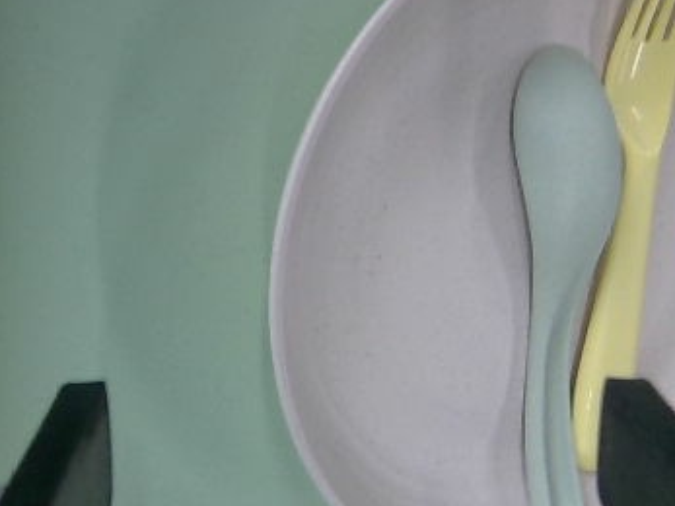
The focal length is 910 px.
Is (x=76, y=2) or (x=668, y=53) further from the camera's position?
(x=668, y=53)

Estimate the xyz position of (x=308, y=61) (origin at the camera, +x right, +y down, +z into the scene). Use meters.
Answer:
(-0.007, -0.048, 0.227)

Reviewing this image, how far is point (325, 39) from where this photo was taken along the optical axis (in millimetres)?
228

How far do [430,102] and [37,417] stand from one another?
0.422 feet

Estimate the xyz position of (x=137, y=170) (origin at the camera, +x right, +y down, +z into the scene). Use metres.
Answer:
(-0.047, -0.020, 0.212)

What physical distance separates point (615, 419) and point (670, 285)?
0.181m

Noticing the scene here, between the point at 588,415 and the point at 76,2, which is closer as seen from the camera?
the point at 76,2

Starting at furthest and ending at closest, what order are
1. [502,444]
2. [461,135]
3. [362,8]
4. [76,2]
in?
[502,444], [461,135], [362,8], [76,2]

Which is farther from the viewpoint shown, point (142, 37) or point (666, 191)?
point (666, 191)

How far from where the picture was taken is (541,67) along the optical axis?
25.1 cm

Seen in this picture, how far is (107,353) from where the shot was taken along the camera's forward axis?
22.1cm

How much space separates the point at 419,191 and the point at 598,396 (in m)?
0.090

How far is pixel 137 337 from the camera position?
223 millimetres

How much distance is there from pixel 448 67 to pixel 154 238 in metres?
0.091

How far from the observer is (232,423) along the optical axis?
242 millimetres

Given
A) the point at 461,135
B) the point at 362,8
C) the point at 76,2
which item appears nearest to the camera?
the point at 76,2

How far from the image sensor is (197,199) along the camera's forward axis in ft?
0.725

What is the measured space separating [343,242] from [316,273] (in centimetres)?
1.1

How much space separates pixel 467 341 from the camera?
0.273 metres

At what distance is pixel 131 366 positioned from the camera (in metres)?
0.224

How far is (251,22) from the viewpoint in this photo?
0.712 ft

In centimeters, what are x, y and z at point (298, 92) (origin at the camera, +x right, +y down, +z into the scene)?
(-1.0, -4.1, 22.7)

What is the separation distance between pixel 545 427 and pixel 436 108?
0.105m
